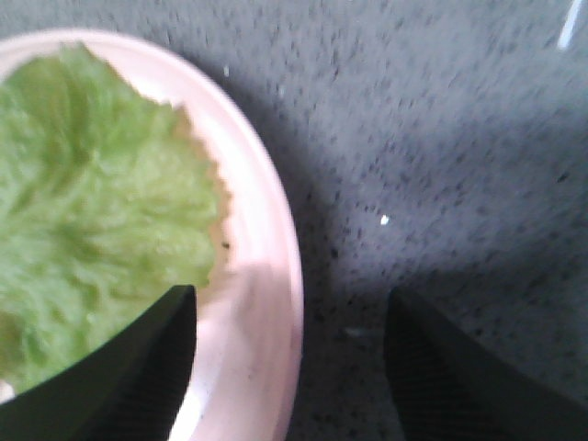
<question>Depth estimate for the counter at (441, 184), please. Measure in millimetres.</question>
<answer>150</answer>
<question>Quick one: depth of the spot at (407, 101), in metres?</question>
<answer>0.161</answer>
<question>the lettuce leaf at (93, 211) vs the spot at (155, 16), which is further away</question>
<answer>spot at (155, 16)</answer>
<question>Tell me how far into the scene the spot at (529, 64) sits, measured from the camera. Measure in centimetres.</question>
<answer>15.5</answer>
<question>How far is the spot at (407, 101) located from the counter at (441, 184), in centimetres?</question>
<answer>3.3</answer>
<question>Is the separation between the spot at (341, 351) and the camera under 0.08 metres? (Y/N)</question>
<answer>N</answer>
